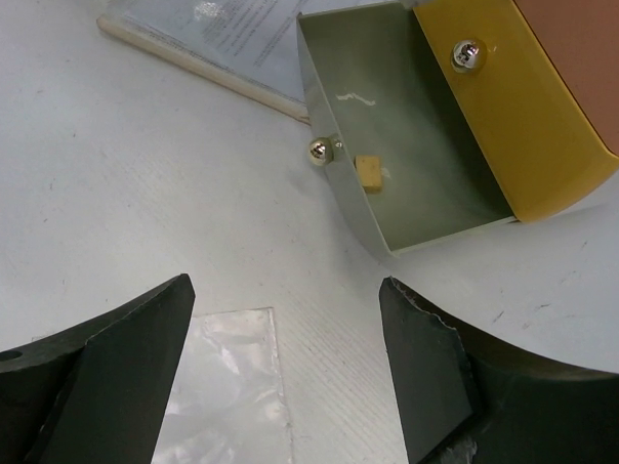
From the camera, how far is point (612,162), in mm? ~210 mm
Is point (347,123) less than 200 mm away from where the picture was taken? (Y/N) N
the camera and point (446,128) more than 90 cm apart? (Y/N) N
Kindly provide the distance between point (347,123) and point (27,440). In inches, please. ~14.6 in
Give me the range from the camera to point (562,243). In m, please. ~0.374 m
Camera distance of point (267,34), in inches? ~17.4 in
